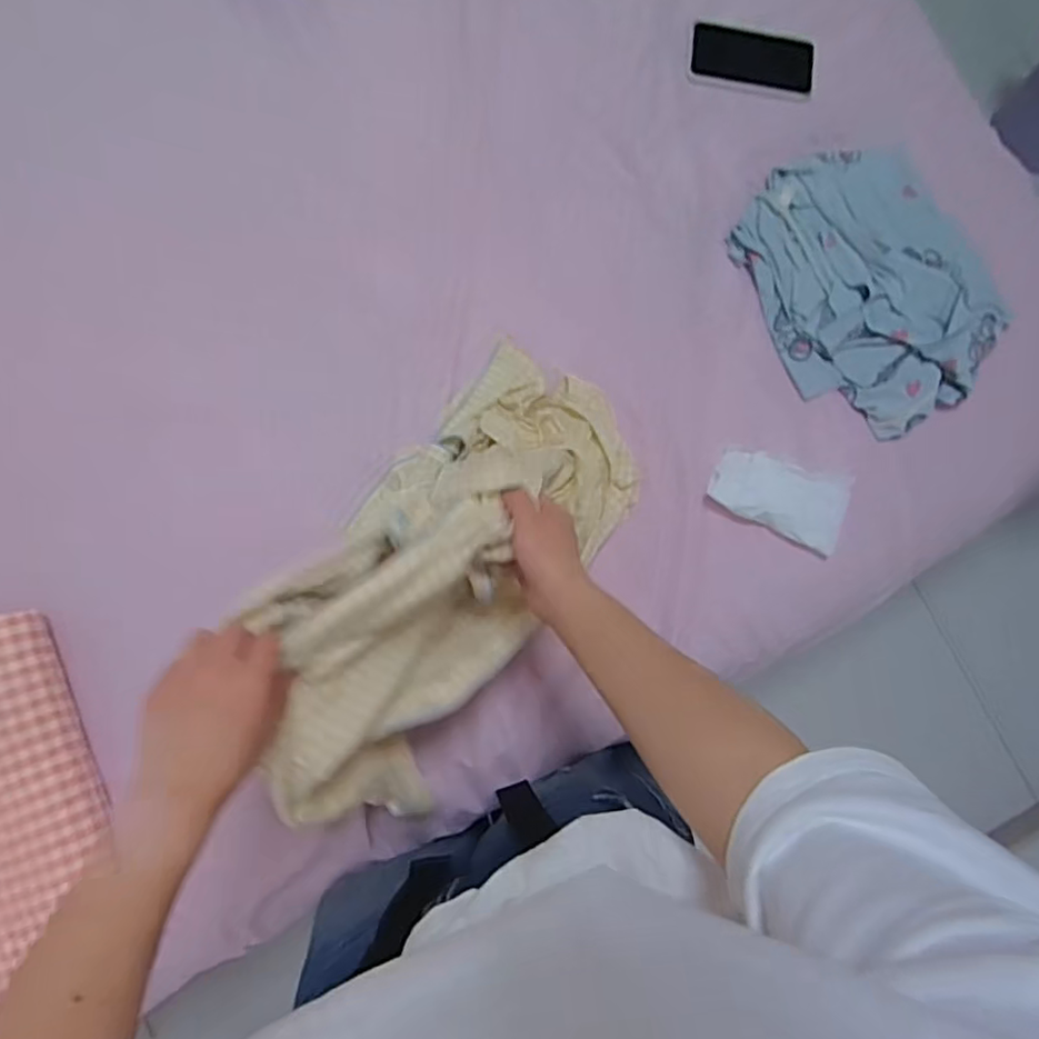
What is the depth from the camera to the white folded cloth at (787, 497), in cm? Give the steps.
Edges: (709, 480), (843, 522)
Physical size across the view: about 15.5 cm
Apparent size = sqrt((843 - 709)^2 + (522 - 480)^2) = 140 px
Focal length: about 690 px
Distance = focal length * physical size / apparent size = 690 * 15.5 / 140 = 76.4 cm
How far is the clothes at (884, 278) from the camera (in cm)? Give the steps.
Edges: (773, 169), (904, 435)
Physical size across the view: about 33.3 cm
Apparent size = sqrt((904 - 773)^2 + (435 - 169)^2) = 297 px
Distance = focal length * physical size / apparent size = 690 * 33.3 / 297 = 77.4 cm
